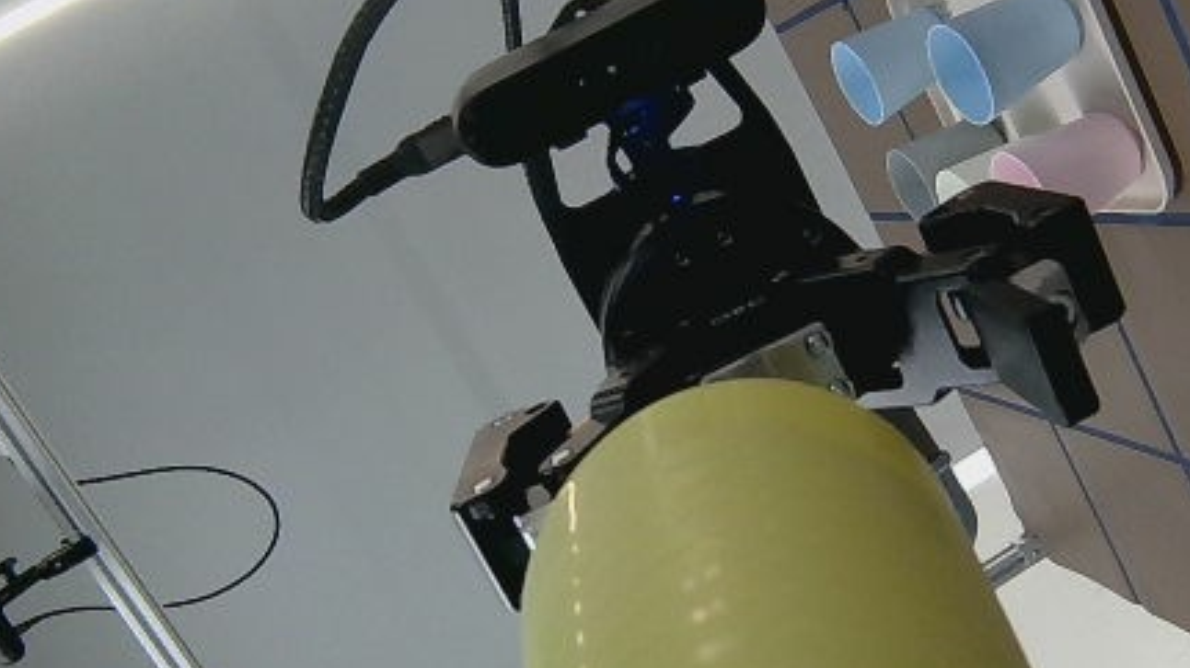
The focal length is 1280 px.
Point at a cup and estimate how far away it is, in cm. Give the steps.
Pixel: (1006, 42)
Edges: (940, 83), (1072, 8)
Span in pixels = √((1072 − 940)² + (83 − 8)²) = 152 px
Real span ≈ 10.0 cm
Distance = focal length × real span ÷ span in pixels = 1280 × 10.0 ÷ 152 = 84.2 cm
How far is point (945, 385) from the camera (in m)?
0.28
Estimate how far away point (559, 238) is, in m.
0.35
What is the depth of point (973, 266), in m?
0.27
